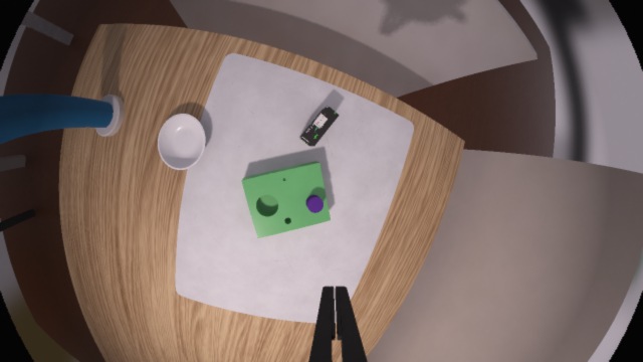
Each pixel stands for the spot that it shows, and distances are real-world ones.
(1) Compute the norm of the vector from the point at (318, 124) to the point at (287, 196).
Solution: 5 inches
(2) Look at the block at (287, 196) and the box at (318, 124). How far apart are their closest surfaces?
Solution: 1 inch
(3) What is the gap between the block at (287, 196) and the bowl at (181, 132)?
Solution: 3 inches
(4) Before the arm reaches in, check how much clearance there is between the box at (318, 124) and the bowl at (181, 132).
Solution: 7 inches
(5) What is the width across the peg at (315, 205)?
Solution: 1 inch
